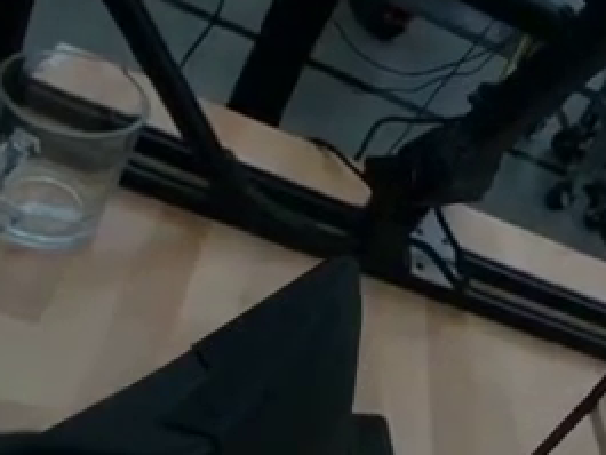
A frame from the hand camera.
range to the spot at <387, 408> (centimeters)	61.0
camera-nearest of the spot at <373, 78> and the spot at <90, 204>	spot at <90, 204>
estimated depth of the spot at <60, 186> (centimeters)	57.6
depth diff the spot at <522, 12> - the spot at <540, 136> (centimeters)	-217.7
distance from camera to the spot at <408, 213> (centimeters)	69.1
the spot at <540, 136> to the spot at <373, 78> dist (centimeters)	84.7
